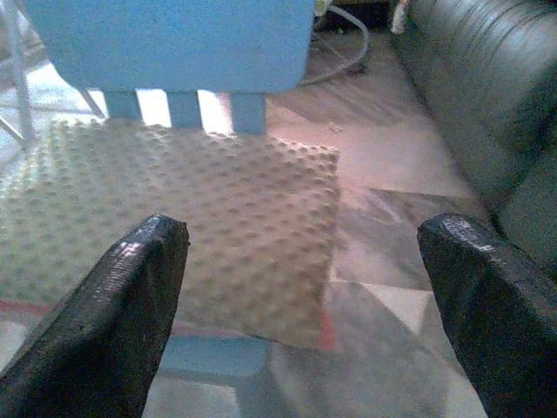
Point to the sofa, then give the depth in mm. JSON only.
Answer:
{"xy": [487, 78], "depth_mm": 728}

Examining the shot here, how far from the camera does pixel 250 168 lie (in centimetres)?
41.1

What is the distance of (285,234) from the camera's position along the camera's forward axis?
348 millimetres

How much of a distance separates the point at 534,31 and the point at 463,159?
33.0 centimetres

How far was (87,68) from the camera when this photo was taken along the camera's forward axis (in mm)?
440

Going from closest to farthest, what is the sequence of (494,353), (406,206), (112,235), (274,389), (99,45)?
1. (494,353)
2. (112,235)
3. (99,45)
4. (274,389)
5. (406,206)

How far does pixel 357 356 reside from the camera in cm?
67.3

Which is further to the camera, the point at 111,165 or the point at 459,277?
the point at 111,165

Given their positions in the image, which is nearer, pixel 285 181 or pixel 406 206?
pixel 285 181

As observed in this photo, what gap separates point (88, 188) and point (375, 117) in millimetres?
1005

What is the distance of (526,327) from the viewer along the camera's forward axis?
0.062 m

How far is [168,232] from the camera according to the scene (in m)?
0.087

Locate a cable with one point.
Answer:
[366,42]

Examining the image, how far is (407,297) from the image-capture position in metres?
0.754

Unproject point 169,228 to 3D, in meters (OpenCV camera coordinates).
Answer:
(-0.028, 0.006, 0.090)

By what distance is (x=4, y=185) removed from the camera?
1.318ft

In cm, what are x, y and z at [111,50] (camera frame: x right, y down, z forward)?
(-20.5, -19.0, 42.5)

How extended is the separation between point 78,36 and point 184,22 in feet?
0.438

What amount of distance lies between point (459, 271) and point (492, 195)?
2.814ft
